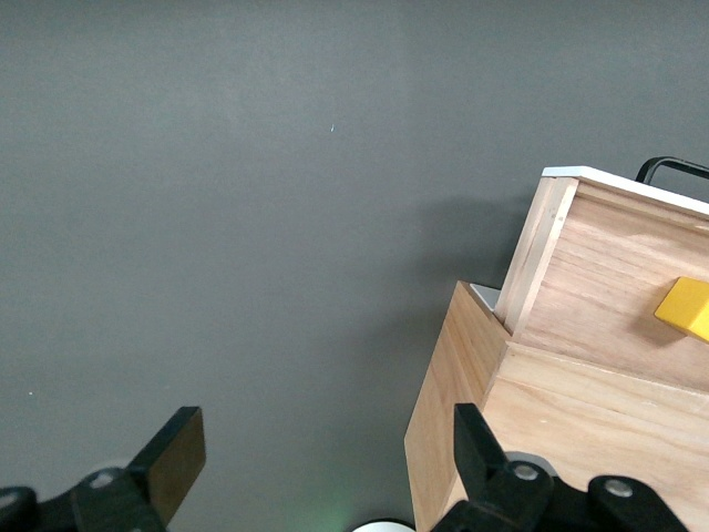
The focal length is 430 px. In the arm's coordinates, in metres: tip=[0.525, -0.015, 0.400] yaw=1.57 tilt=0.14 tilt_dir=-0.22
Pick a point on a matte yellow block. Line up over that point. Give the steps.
Matte yellow block: pixel (682, 309)
Where the gripper would land: (359, 247)
Error right in the image ≈ 0.313 m
Error up in the image ≈ -0.038 m
Image right, in the arm's axes = (cos(yaw), sin(yaw)) = (cos(1.57), sin(1.57)) = (0.001, 1.000)
Image up, in the arm's axes = (-sin(yaw), cos(yaw)) = (-1.000, 0.001)
Move = error right · image right + error up · image up = 0.313 · (0.001, 1.000) + (-0.038) · (-1.000, 0.001) = (0.038, 0.313) m
Goal = tip + move = (0.525, -0.015) + (0.038, 0.313) = (0.563, 0.298) m
Length of the move = √(0.038² + 0.313²) = 0.315 m
Already lined up (within 0.02 m)? 0.315 ≥ 0.02, so no
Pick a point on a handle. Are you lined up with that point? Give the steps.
Handle: pixel (654, 163)
Where the gripper would land: (359, 247)
Error right in the image ≈ 0.273 m
Error up in the image ≈ 0.099 m
Image right, in the arm's axes = (cos(yaw), sin(yaw)) = (cos(1.57), sin(1.57)) = (0.001, 1.000)
Image up, in the arm's axes = (-sin(yaw), cos(yaw)) = (-1.000, 0.001)
Move = error right · image right + error up · image up = 0.273 · (0.001, 1.000) + 0.099 · (-1.000, 0.001) = (-0.099, 0.273) m
Goal = tip + move = (0.525, -0.015) + (-0.099, 0.273) = (0.426, 0.258) m
Length of the move = √((-0.099)² + 0.273²) = 0.290 m
Lined up (within 0.02 m)? 0.290 ≥ 0.02, so no
